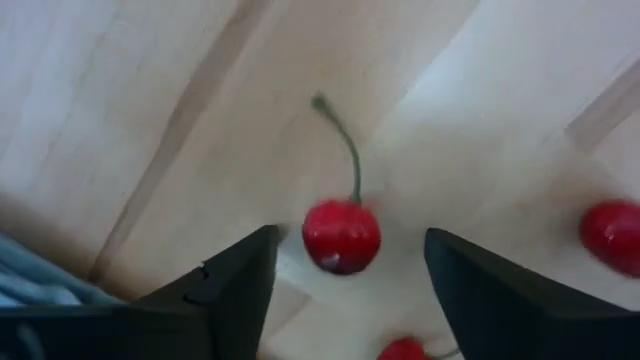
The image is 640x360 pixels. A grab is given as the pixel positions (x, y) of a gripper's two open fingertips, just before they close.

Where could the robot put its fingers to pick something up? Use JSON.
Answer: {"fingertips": [[269, 230], [410, 223]]}

